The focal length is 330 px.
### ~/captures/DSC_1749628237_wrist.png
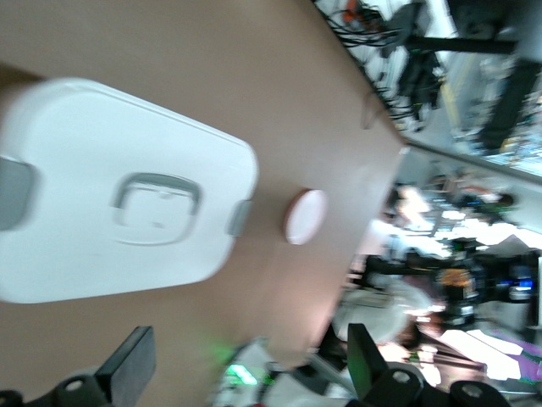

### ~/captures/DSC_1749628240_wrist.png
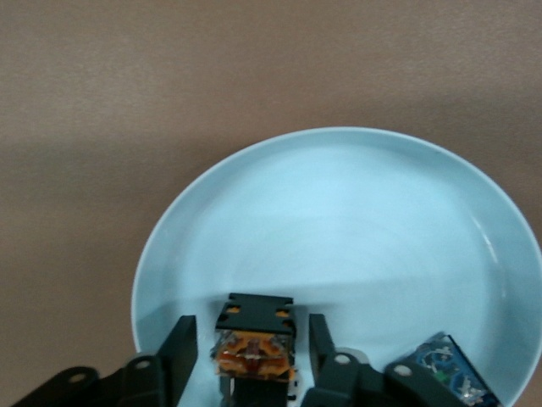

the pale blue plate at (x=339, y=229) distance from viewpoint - 5.9 inches
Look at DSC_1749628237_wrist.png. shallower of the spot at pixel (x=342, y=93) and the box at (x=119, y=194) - the box at (x=119, y=194)
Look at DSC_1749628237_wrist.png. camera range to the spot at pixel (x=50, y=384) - 22.4 inches
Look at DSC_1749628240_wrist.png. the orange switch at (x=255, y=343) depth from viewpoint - 5.4 inches
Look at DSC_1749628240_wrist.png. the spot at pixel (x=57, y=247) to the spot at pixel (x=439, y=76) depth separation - 1.1 inches
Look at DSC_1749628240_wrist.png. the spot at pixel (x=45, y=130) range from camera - 5.8 inches
